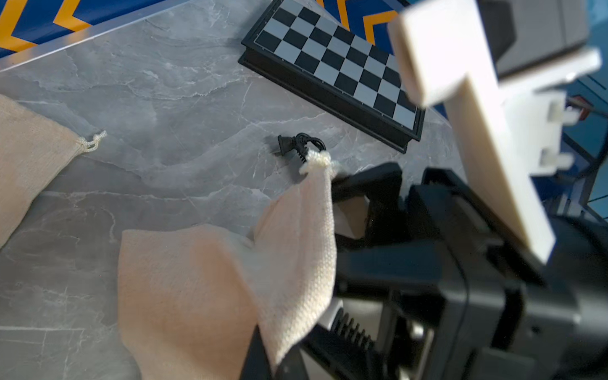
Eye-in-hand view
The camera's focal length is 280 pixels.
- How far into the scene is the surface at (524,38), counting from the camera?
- Roughly 8.8 cm
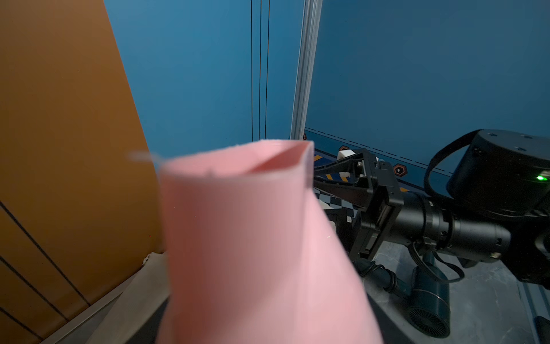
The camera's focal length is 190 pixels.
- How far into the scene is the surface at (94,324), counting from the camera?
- Roughly 37.3 cm
